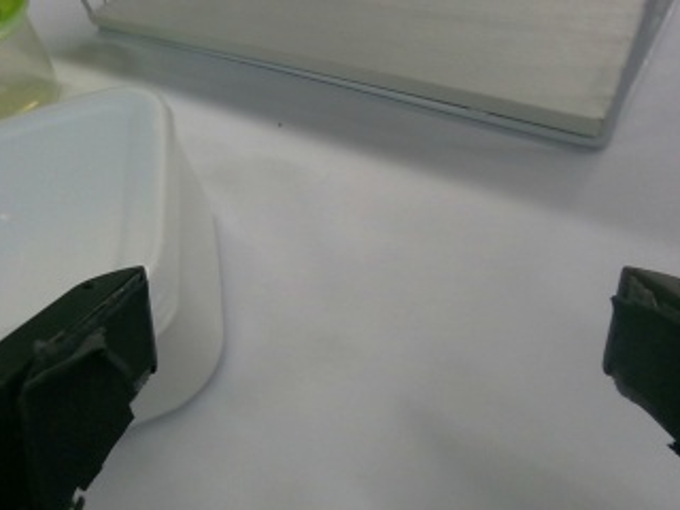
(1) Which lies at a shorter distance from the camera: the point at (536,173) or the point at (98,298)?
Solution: The nearer one is the point at (98,298).
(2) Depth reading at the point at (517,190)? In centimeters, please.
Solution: 20.4 cm from the camera.
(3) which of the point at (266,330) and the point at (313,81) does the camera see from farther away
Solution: The point at (313,81).
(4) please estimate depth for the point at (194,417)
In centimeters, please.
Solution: Maybe 16.7 cm.
